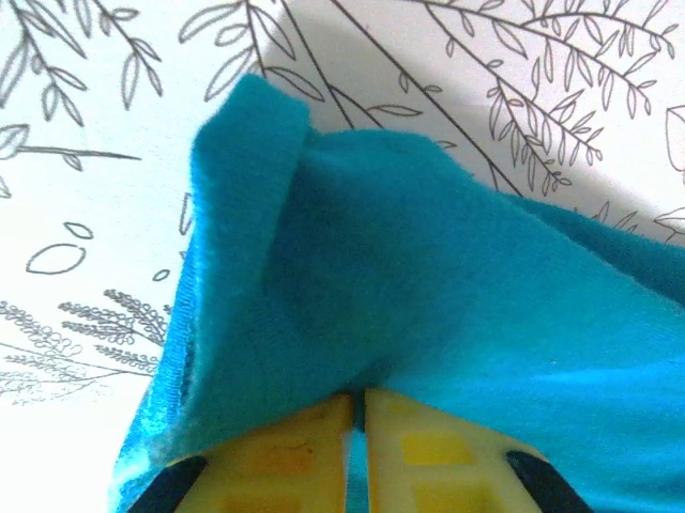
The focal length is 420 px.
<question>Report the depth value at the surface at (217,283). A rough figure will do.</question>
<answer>68 millimetres.</answer>
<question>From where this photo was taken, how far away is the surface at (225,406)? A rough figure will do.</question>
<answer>69 millimetres.</answer>
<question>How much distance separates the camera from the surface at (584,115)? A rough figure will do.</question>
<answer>79 millimetres.</answer>
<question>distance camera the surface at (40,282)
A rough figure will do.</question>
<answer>66 millimetres.</answer>
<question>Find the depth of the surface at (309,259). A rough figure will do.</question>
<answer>73 millimetres.</answer>
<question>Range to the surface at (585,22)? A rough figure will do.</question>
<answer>72 millimetres.</answer>
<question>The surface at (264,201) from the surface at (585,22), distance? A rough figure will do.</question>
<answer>64 millimetres.</answer>
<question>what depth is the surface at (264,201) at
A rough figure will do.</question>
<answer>67 millimetres.</answer>
